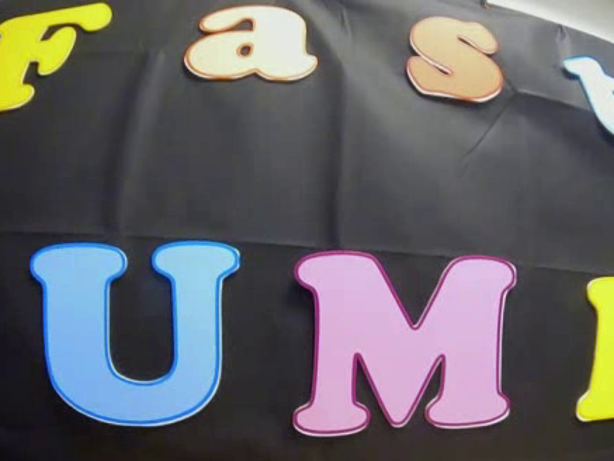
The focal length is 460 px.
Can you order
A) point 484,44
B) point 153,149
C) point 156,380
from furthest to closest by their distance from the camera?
point 484,44
point 153,149
point 156,380

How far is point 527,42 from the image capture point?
847mm

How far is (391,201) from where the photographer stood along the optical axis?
0.722 meters

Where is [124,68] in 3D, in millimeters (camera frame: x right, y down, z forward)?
(-335, -359, 749)

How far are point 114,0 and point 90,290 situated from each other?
71.2cm

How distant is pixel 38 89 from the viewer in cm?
71.9

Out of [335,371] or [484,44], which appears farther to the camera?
[484,44]

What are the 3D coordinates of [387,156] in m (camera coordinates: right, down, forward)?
(0.133, -0.144, 0.743)

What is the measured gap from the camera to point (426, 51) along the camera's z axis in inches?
32.68

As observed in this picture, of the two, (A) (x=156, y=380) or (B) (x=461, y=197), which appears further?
(B) (x=461, y=197)

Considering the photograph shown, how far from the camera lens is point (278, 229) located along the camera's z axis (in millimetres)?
696

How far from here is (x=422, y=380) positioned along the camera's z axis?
64.4 centimetres

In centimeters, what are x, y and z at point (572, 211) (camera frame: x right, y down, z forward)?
(48.6, -6.1, 73.2)

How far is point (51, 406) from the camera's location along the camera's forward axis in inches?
23.33

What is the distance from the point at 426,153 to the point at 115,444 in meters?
0.755

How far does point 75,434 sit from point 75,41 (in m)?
0.841

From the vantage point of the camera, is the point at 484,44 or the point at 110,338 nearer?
the point at 110,338

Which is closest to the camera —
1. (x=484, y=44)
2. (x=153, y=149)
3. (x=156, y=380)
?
(x=156, y=380)

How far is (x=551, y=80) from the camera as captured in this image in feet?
2.648

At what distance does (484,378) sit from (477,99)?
0.590 metres

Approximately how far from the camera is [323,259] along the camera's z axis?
681mm

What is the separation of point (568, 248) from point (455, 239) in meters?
0.224

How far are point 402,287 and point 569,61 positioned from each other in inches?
28.43
